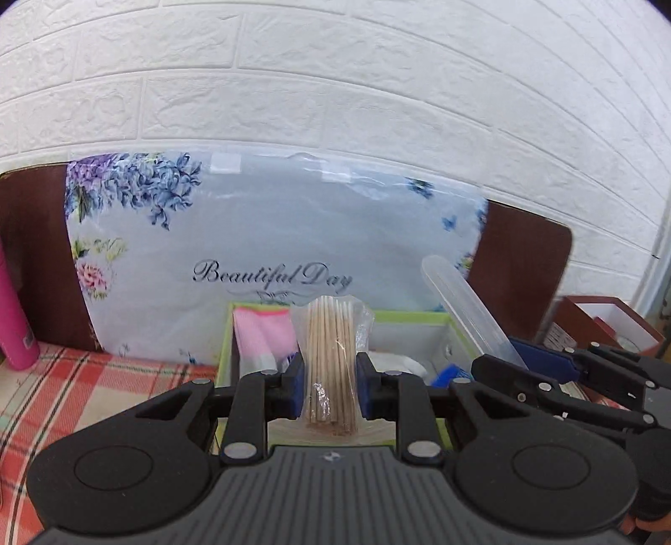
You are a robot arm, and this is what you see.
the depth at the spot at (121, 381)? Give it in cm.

30.8 cm

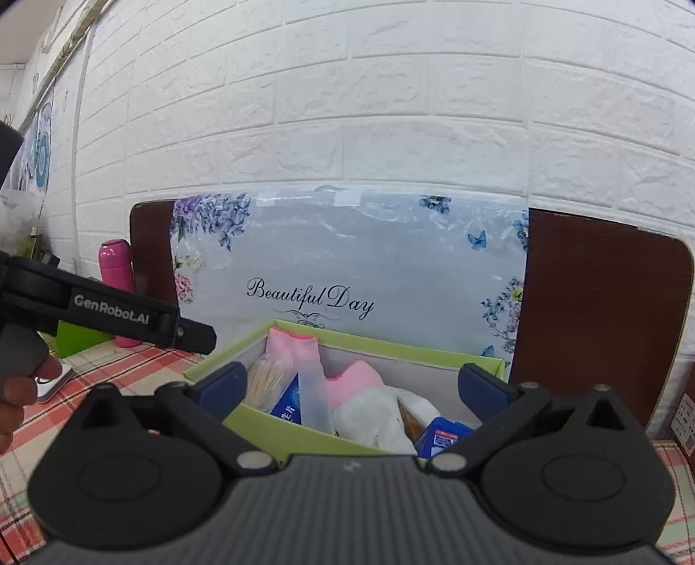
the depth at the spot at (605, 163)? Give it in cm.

24.8 cm

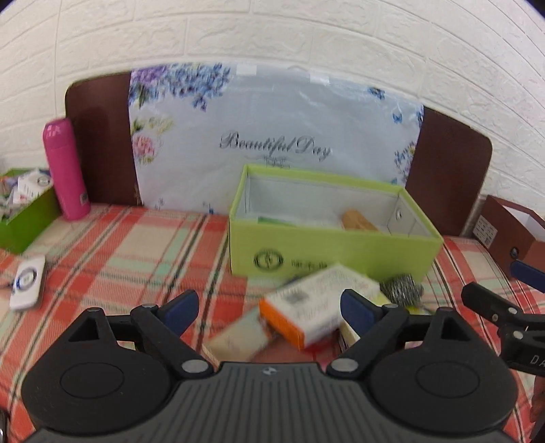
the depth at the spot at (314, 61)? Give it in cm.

32.4 cm

